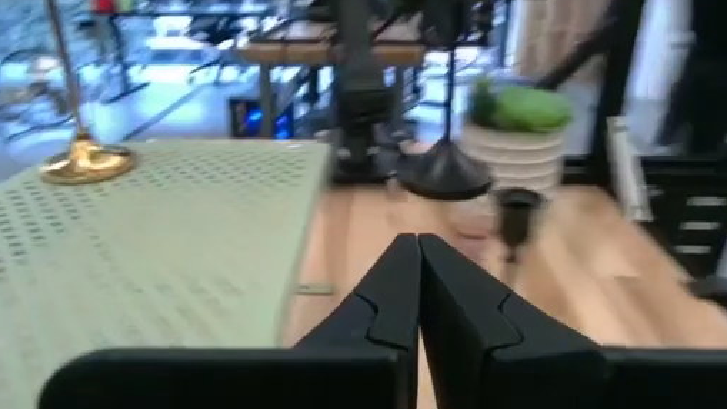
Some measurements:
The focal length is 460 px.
What's the approach-axis offset to the tall gold holder at (90, 163) from the fingertips? Use a full sentence. -> The axial distance from the jaws to the tall gold holder at (90, 163) is 23.6 cm.
How far apart sideways are the gripper tips and the tall gold holder at (90, 163), and in what direction? Use a full sentence. -> Measured left/right from the fingertips, the tall gold holder at (90, 163) sits 23.0 cm to the left.
